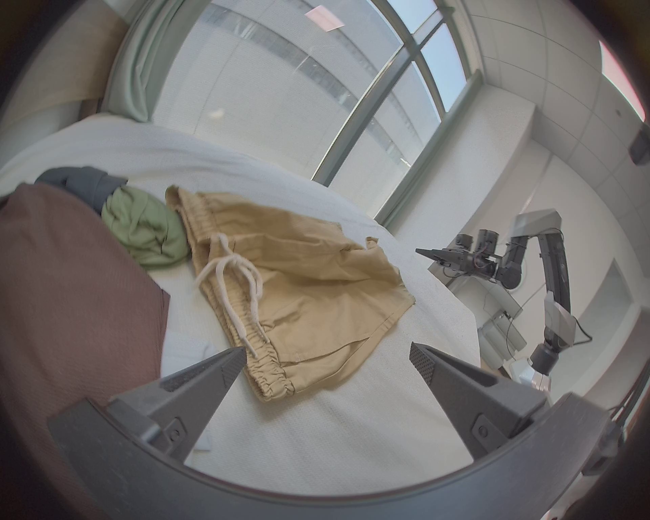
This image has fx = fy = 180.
Input: Is the spot at pixel (337, 369) nearer the camera than the spot at pixel (343, 302), or is it the reverse? Return JSON.
Output: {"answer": "spot at pixel (337, 369)"}
Input: Let me know how far beyond the spot at pixel (214, 269) the spot at pixel (380, 300) sits along the viewing direction. (in mm) Return JSON.
Output: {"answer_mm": 188}
Input: Can you tell how far the spot at pixel (448, 350) is from the camera? (in mm) Return JSON.
Output: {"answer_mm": 347}
Input: Work out which of the spot at pixel (242, 320) and the spot at pixel (327, 159) is closer to the camera. Return JSON.
Output: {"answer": "spot at pixel (242, 320)"}
Input: In three-dimensional space, how far apart are the spot at pixel (214, 269) and the spot at pixel (327, 159)? (in mm) Return JSON.
Output: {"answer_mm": 1499}
Input: how far is the spot at pixel (337, 369) from the spot at pixel (380, 300) in real life
(in mm) Return JSON.
Output: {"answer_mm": 210}
Input: Kindly provide the distance between the spot at pixel (448, 350) and the spot at pixel (343, 302). (in mm) Return JSON.
Output: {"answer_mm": 326}
